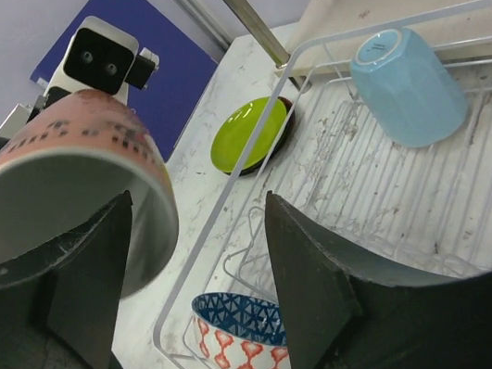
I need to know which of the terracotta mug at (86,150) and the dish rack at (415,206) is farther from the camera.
dish rack

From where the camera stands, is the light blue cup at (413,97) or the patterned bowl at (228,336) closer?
patterned bowl

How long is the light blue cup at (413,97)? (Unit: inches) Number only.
5

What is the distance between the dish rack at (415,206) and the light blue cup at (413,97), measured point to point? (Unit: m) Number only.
0.11

